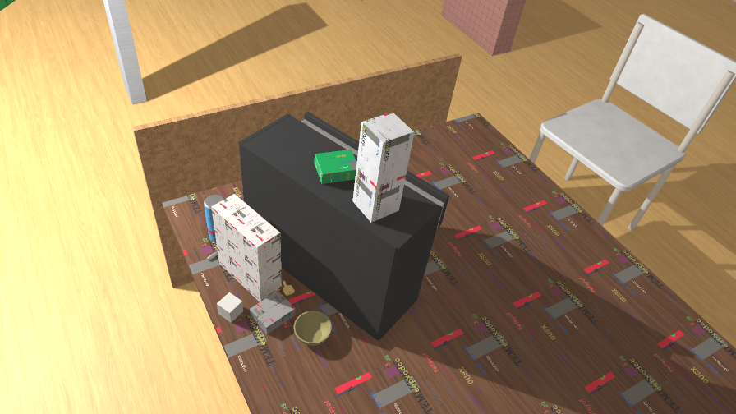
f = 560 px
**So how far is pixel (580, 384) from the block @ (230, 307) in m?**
0.83

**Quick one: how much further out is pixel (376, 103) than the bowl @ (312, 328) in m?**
0.65

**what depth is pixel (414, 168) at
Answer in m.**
1.76

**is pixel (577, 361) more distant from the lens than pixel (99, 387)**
No

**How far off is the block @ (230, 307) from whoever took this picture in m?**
1.29

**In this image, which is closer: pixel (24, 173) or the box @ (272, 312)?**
box @ (272, 312)

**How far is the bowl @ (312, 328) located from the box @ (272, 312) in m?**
0.10

